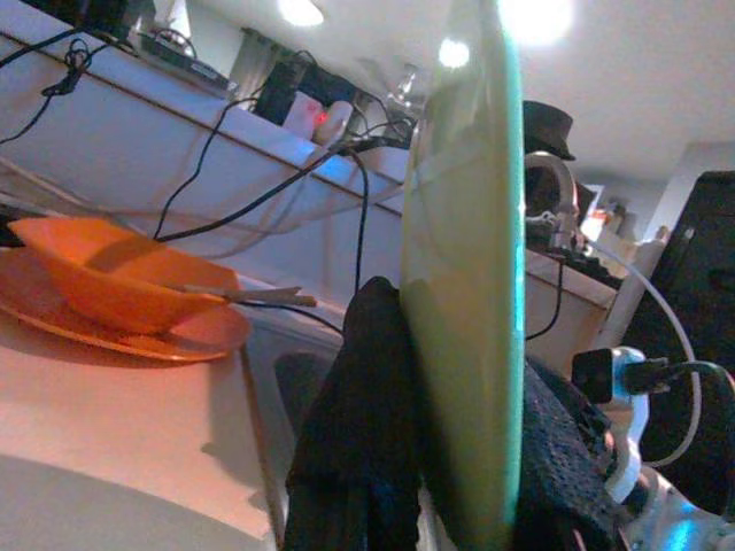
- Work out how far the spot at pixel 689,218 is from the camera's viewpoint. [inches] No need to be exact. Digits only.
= 28
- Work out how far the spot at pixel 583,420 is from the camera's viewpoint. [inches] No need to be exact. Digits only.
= 12
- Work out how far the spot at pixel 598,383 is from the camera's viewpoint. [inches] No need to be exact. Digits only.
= 13
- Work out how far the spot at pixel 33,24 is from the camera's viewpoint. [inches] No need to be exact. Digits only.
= 19
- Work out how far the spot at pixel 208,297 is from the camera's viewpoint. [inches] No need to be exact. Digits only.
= 15
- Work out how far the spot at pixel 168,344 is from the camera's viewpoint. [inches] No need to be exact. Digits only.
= 16
